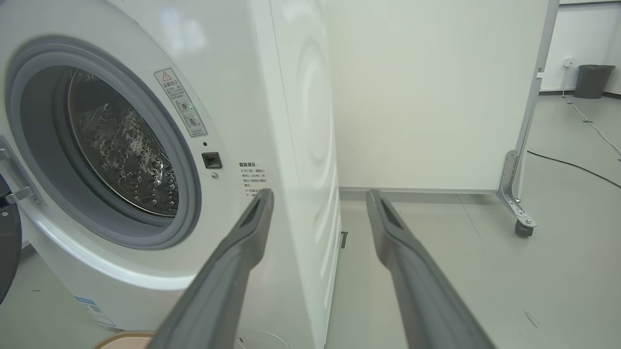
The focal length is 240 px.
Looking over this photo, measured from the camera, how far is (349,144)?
90.5 centimetres

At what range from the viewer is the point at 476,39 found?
66.7cm

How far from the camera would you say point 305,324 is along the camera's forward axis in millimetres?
413

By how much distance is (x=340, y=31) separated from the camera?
2.415 ft

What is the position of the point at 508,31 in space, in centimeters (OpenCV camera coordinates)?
(56.8, -45.7, 64.0)

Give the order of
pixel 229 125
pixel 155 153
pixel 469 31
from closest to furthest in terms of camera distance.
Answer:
1. pixel 229 125
2. pixel 155 153
3. pixel 469 31

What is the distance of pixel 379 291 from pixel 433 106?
2.004 ft

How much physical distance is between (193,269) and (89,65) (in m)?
0.333

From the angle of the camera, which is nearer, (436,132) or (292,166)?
(292,166)

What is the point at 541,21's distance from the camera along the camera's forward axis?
0.609 meters

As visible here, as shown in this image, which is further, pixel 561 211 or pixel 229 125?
pixel 561 211

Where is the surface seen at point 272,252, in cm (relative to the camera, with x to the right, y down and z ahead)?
(-5.1, 8.5, 33.4)

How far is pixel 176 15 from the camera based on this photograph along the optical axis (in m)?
0.217

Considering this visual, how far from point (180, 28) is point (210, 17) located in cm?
3.4

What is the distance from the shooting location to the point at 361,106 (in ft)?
2.720

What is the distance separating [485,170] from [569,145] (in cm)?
102.8

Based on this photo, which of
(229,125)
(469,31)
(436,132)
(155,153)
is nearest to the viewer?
(229,125)

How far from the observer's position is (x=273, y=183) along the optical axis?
28.0 centimetres

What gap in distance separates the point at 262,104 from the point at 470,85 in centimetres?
77.6

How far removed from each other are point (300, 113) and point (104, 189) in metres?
0.444

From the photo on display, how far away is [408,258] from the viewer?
75 millimetres

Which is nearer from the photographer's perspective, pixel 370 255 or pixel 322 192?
pixel 322 192

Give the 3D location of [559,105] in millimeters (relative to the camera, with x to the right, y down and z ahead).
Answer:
(2298, -797, 2053)
